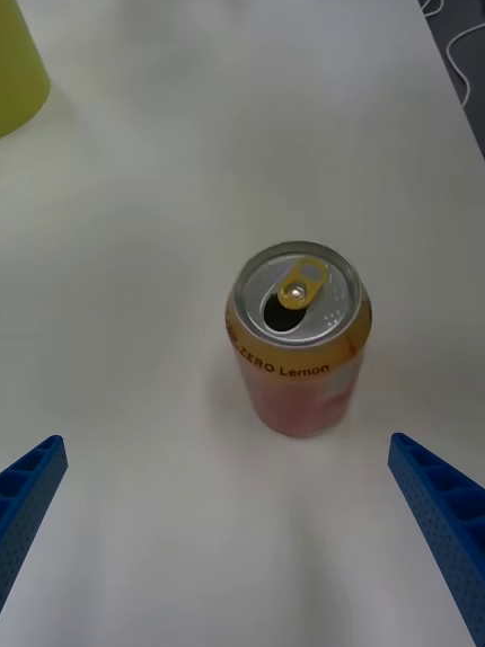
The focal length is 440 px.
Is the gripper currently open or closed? The gripper is open.
So is the spot at <382, 601> further from the camera than 0.5 m, would you say? Answer yes or no. no
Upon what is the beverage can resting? The beverage can is resting on a white surface.
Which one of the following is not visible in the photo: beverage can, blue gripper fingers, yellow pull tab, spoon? Spoon
What's the 3D distance the can at <298, 340> to the spot at <409, 609>? No need to be exact. The distance is about 0.16 m.
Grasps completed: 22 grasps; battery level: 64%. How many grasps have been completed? A total of 22 grasps have been completed.
